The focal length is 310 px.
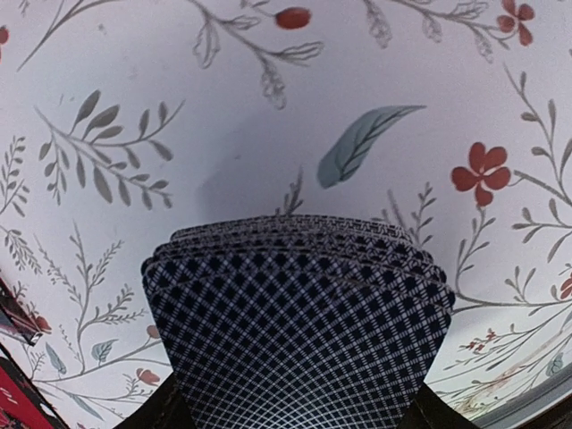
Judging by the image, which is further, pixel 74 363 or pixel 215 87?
pixel 74 363

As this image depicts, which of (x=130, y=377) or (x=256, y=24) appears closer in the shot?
(x=256, y=24)

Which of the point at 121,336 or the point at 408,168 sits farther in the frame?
the point at 121,336

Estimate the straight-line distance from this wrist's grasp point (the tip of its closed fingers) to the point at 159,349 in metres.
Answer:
0.049

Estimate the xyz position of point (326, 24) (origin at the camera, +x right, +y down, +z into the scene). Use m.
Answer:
(0.009, -0.043, 0.061)

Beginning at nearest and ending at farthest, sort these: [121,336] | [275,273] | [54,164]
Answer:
[275,273]
[54,164]
[121,336]

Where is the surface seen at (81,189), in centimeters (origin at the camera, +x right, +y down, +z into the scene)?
(-6.1, -0.7, 7.7)

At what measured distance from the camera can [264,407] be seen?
6.4 cm

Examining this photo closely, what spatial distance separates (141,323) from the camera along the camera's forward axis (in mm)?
94

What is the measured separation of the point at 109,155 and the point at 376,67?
0.239 ft

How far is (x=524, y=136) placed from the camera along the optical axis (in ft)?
0.220

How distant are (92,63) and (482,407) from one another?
21.7cm

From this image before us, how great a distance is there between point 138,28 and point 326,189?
0.064 m

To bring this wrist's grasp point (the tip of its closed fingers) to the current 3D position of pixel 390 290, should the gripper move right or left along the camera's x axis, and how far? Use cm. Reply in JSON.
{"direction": "right", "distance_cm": 1.7}

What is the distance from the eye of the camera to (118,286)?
89mm

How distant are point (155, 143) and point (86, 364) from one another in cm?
11.2

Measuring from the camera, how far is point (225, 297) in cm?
5.4

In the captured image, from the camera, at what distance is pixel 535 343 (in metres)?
0.098

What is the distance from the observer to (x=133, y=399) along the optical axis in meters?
0.115

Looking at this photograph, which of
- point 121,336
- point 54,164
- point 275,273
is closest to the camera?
point 275,273

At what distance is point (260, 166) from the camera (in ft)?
0.241

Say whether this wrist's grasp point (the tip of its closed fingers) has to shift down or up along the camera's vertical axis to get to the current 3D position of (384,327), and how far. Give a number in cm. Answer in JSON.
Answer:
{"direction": "up", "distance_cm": 3.0}

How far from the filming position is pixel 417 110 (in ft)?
0.220

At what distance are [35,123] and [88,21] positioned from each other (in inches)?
1.41

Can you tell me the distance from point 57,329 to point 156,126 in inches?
4.10

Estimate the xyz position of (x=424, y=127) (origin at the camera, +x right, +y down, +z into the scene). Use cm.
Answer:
(3.4, -2.1, 6.8)

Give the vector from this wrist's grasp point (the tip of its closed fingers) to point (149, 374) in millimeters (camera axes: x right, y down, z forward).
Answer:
(-59, 15, 12)
